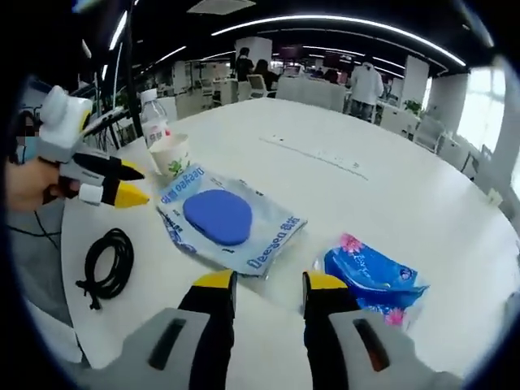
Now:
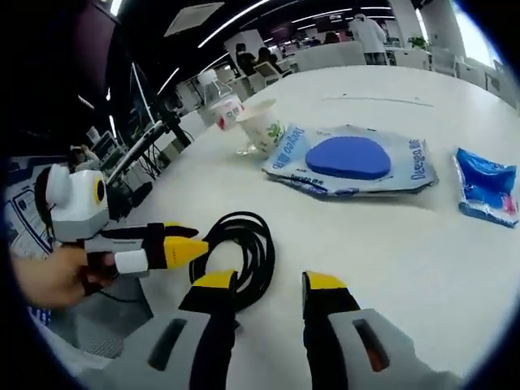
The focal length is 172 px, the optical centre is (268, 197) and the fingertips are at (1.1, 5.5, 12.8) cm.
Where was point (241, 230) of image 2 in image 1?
[119, 242]
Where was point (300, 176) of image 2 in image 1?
[170, 218]
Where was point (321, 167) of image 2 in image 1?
[188, 217]
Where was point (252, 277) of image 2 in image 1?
[113, 280]
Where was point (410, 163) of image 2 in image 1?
[263, 245]
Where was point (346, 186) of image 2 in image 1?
[190, 243]
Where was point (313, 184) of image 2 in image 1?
[174, 229]
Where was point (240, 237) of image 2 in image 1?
[116, 246]
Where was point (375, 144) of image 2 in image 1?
[249, 211]
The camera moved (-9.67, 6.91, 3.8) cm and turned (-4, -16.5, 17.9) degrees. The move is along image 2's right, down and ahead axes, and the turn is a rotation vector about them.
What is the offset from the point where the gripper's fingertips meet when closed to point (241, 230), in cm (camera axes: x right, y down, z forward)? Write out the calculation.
In image 1: (119, 242)
Lens distortion: too large to triangulate
Depth by eye ~ 18.9 cm
Right of the camera = (x - centre x) * depth / focal length = (241 - 268) * 18.9 / 172 = -3.0 cm
Down from the camera = (y - centre y) * depth / focal length = (230 - 197) * 18.9 / 172 = 3.6 cm
From the fingertips = (right, down, depth) - fingertips = (-3.0, 3.6, 18.9) - (1.1, 5.5, 12.8) = (-4.1, -1.9, 6.1) cm
Would closing now pinch that exact spot? no
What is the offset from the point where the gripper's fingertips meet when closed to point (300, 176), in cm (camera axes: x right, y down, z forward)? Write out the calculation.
In image 1: (170, 218)
Lens distortion: too large to triangulate
Depth by eye ~ 20.2 cm
Right of the camera = (x - centre x) * depth / focal length = (300 - 268) * 20.2 / 172 = 3.8 cm
Down from the camera = (y - centre y) * depth / focal length = (176 - 197) * 20.2 / 172 = -2.5 cm
From the fingertips = (right, down, depth) - fingertips = (3.8, -2.5, 20.2) - (1.1, 5.5, 12.8) = (2.7, -8.0, 7.4) cm
Would closing now pinch that exact spot? no
